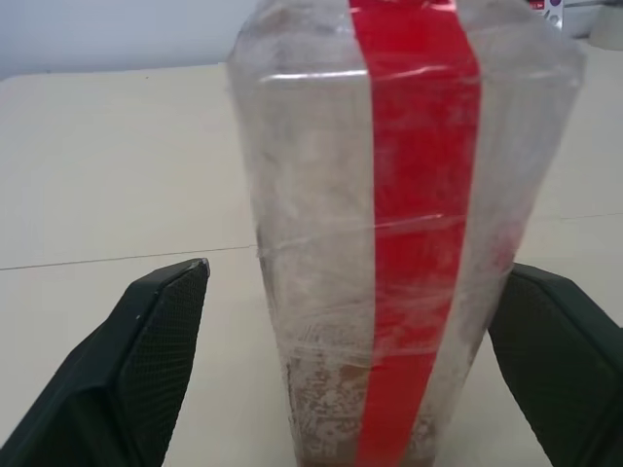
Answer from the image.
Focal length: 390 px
The range from the camera to point (x=555, y=335) is 0.068 metres.
As the crow flies, point (x=550, y=449) to point (x=306, y=414) is 0.051 metres.
The camera is separated from point (x=306, y=414) by 0.094 metres.
Between point (x=295, y=401) and point (x=389, y=273), the one closer to the camera is point (x=389, y=273).
Measured in 3D, the distance from point (x=355, y=326) to point (x=389, y=273) is 0.013 metres.
From point (x=295, y=401) to point (x=555, y=335) it is 0.059 metres.
From the lens, point (x=550, y=449) is about 0.070 metres away.
